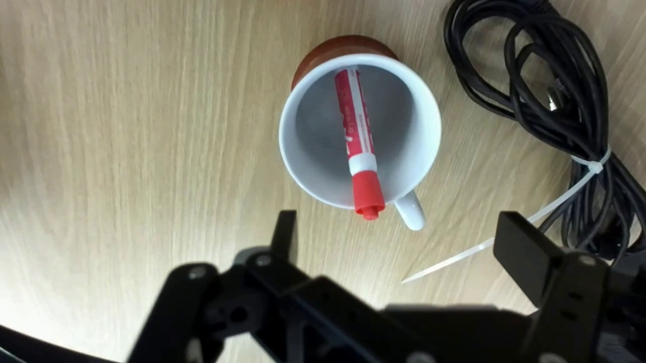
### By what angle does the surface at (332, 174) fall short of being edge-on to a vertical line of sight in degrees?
7

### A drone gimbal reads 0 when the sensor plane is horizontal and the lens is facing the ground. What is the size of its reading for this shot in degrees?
27

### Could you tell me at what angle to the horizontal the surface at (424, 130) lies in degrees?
83

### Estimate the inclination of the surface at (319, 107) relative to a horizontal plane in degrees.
30

